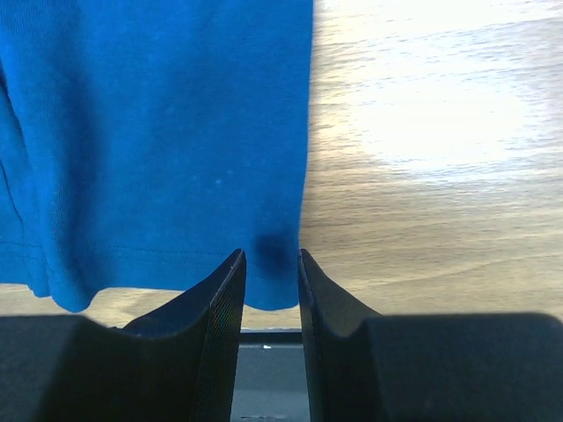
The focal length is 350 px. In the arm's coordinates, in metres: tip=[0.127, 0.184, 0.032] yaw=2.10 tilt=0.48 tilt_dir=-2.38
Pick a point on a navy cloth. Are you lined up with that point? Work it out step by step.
Navy cloth: at (153, 116)
Going straight down, the gripper lands at: (274, 242)
Error right in the image ≈ -0.048 m
Error up in the image ≈ 0.058 m
Image right, in the arm's axes = (cos(yaw), sin(yaw)) = (cos(2.10), sin(2.10)) = (-0.505, 0.863)
Image up, in the arm's axes = (-sin(yaw), cos(yaw)) = (-0.863, -0.505)
Move = error right × image right + error up × image up = -0.048 × (-0.505, 0.863) + 0.058 × (-0.863, -0.505) = (-0.026, -0.071) m
New position = tip + move = (0.127, 0.184) + (-0.026, -0.071) = (0.101, 0.113) m
Length of the move = √((-0.026)² + (-0.071)²) = 0.076 m
Lined up (within 0.02 m)? 0.076 ≥ 0.02, so no
